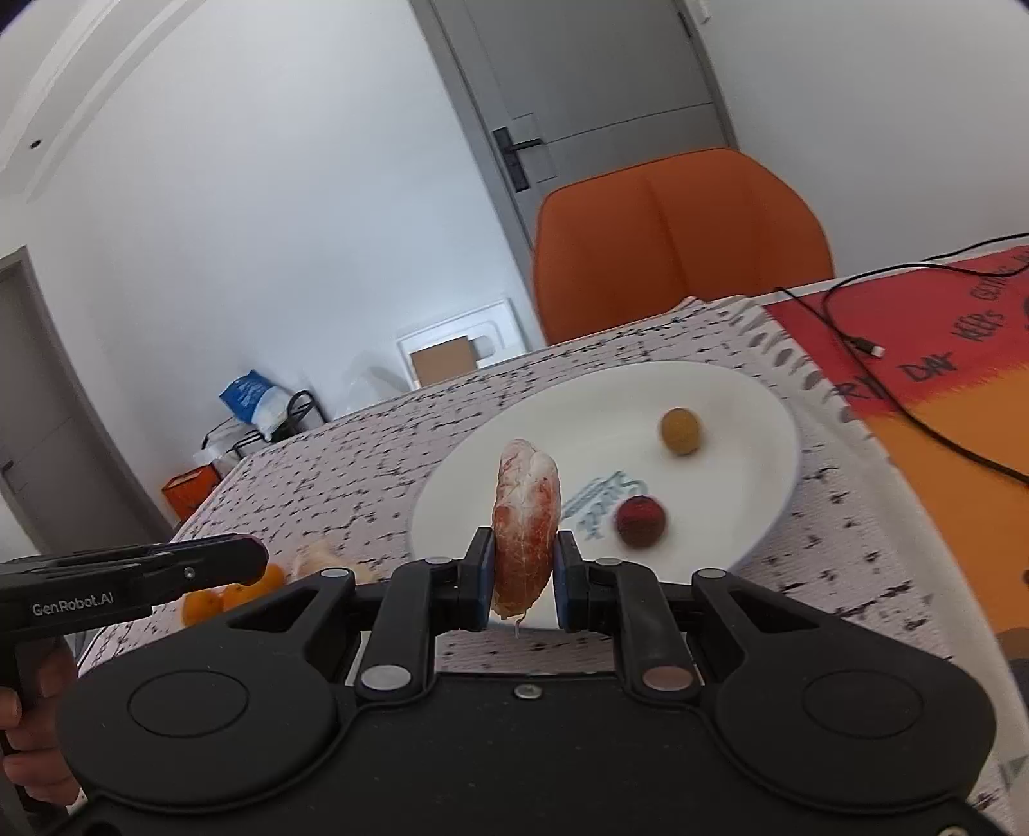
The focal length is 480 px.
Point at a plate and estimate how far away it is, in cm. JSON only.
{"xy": [759, 411], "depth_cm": 23.2}
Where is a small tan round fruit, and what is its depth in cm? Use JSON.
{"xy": [679, 431], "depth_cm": 26.0}
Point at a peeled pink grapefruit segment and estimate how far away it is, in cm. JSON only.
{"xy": [525, 525], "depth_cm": 12.0}
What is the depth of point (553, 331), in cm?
67.3
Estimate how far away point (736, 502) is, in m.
0.213
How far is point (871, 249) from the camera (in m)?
0.843
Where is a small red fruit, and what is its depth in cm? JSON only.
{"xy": [640, 522], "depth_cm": 21.6}
